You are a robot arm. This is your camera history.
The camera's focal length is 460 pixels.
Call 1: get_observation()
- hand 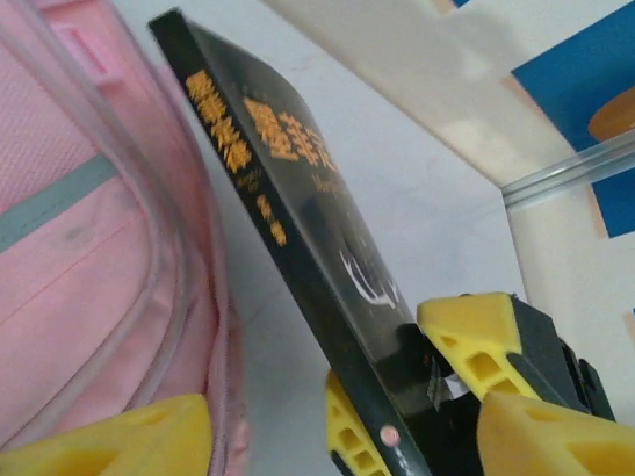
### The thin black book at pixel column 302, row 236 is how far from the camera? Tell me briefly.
The camera is 15.9 centimeters from the thin black book at pixel column 302, row 236.

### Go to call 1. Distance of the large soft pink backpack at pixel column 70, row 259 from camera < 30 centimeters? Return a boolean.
True

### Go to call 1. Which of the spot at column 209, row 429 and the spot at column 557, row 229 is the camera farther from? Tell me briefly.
My answer is the spot at column 557, row 229.

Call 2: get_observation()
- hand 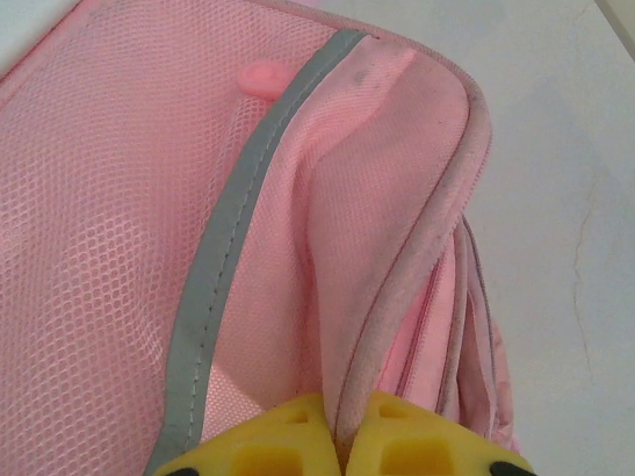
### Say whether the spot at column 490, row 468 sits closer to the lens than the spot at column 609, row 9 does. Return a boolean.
True

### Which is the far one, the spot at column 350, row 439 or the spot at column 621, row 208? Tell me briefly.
The spot at column 621, row 208 is deeper.

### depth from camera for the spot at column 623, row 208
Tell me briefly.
Approximately 41.0 centimeters.

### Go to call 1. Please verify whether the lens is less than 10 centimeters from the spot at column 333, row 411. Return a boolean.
False

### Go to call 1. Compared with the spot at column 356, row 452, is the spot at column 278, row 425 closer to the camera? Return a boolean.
False

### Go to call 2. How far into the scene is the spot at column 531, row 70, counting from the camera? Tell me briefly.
The depth is 42.0 centimeters.

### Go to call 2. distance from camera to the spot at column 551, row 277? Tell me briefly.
Estimated at 34.6 centimeters.

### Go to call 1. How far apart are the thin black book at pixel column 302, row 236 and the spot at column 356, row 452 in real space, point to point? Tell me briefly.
They're about 11.2 centimeters apart.

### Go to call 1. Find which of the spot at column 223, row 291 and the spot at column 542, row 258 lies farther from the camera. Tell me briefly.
The spot at column 542, row 258, I'd say.

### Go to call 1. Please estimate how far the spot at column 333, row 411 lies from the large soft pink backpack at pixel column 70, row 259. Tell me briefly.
Just about 12.8 centimeters.

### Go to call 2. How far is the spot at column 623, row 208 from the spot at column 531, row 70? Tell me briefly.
My estimate is 15.4 centimeters.

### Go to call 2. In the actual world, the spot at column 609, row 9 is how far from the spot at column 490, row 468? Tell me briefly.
Estimated: 63.4 centimeters.

